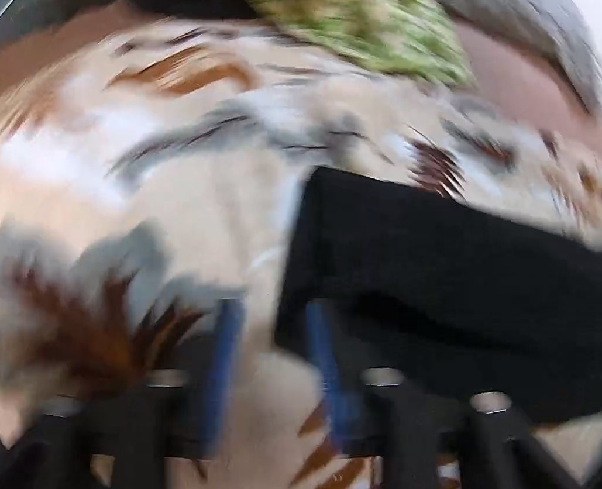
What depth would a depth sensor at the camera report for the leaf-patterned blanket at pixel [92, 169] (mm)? 226 mm
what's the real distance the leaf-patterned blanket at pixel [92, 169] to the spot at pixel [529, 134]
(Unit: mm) 736 mm
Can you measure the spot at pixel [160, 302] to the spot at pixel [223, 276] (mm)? 38 mm
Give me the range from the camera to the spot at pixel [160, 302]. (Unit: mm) 179 mm
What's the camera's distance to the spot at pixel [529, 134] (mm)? 598 mm
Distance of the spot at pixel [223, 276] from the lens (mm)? 198 mm
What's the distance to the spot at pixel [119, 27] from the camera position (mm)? 455 mm
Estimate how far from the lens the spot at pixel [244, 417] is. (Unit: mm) 157 mm
